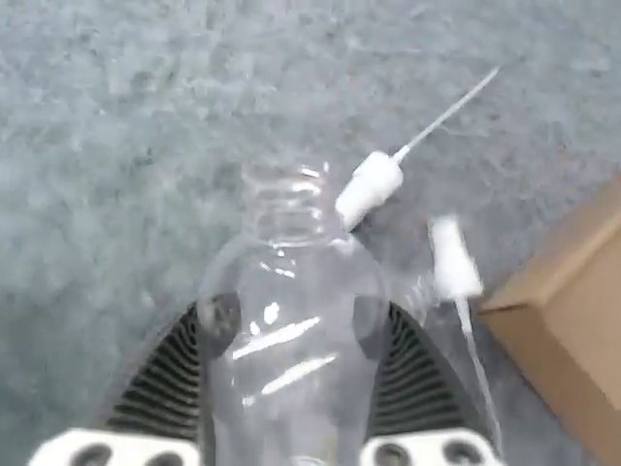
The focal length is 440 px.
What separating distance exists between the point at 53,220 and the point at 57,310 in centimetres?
4.4

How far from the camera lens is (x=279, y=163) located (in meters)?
0.241

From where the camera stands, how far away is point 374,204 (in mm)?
224

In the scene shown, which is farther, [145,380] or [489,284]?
[489,284]

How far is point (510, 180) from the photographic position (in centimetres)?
25.9

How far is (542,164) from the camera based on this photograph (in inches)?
10.41

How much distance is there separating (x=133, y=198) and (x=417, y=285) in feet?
0.510

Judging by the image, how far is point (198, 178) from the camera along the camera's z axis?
232 mm

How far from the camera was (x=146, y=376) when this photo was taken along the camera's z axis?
9.4cm

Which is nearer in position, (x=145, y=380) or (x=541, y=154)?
(x=145, y=380)

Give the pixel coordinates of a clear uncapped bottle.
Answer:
(288, 256)

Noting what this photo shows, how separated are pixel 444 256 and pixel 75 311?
0.606ft

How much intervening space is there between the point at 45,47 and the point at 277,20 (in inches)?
5.13

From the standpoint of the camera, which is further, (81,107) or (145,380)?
(81,107)

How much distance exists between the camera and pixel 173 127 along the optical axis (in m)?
0.237

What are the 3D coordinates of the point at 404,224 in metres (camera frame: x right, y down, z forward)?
(0.047, -0.005, 0.243)

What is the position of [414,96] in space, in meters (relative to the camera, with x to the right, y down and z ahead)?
(0.058, -0.083, 0.265)

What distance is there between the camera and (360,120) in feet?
0.838
